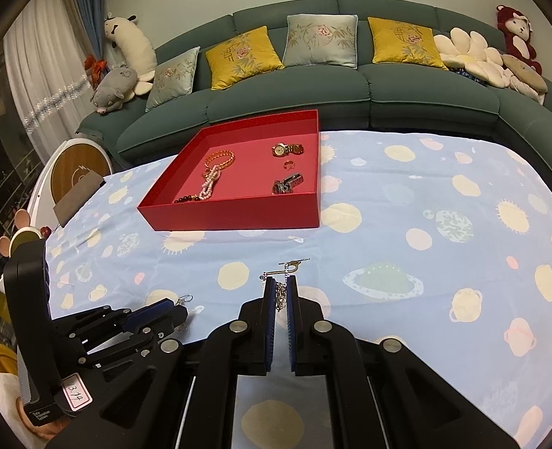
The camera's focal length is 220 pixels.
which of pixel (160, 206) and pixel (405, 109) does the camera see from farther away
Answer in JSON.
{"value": "pixel (405, 109)"}
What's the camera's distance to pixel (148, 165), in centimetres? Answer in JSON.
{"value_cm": 49.4}
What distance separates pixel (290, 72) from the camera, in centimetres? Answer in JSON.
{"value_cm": 90.4}
